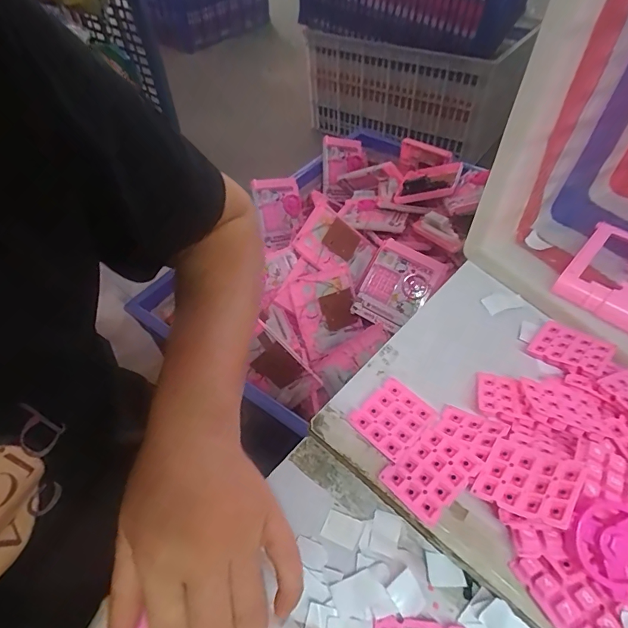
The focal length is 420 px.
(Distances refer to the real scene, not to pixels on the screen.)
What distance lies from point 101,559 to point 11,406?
23.5cm

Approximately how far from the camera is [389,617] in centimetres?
26.9

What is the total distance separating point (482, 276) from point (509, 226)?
0.192 ft

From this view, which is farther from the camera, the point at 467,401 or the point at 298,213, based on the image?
the point at 298,213

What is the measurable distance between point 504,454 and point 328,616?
0.16 metres

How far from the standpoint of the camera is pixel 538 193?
0.43 m

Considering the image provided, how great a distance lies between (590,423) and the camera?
320 millimetres

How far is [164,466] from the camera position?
9.36 inches

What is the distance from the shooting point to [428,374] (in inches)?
15.00

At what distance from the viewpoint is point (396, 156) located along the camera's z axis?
1.17m

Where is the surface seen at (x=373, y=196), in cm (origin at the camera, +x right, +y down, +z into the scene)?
(14.5, -28.3, 101.1)

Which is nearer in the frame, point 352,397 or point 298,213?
point 352,397

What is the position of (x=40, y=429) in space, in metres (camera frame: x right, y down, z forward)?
(-0.147, 0.062, 0.224)

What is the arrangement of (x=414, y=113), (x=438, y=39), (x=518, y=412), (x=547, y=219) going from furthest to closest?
(x=414, y=113)
(x=438, y=39)
(x=547, y=219)
(x=518, y=412)

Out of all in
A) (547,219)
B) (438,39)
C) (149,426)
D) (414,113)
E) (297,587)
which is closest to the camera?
(297,587)

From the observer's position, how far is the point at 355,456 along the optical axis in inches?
12.94

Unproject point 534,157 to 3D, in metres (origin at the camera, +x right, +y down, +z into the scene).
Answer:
(0.207, -0.147, 0.393)

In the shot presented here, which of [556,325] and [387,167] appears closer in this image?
[556,325]

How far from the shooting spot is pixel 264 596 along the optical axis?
0.738 ft

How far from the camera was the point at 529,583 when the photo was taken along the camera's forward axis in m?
0.27

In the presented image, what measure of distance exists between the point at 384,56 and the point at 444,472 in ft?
5.61

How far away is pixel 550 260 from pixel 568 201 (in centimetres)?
11.2

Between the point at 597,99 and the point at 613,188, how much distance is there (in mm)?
183
